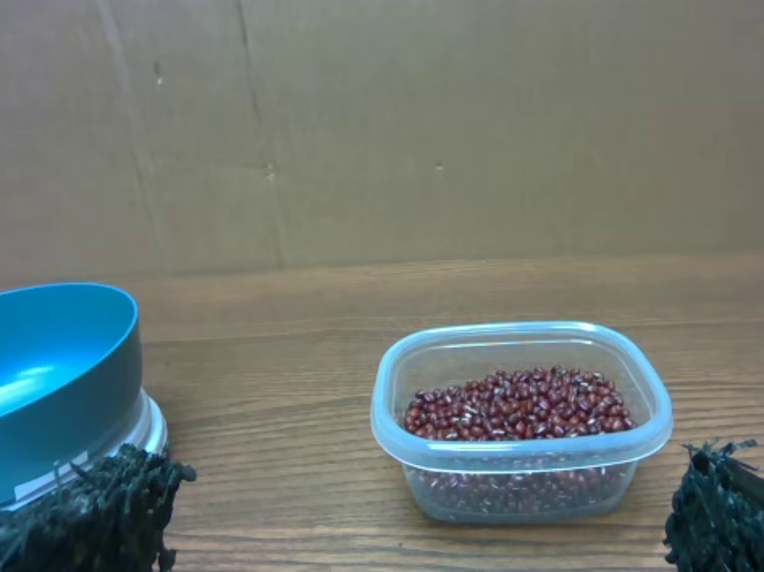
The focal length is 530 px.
Where is the blue bowl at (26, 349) left-right relative to the gripper fingers, and how far? Roughly is fine.
29 cm to the left.
How much reach is still needed along the approach axis to get level with the blue bowl? Roughly is fine.
24 cm.
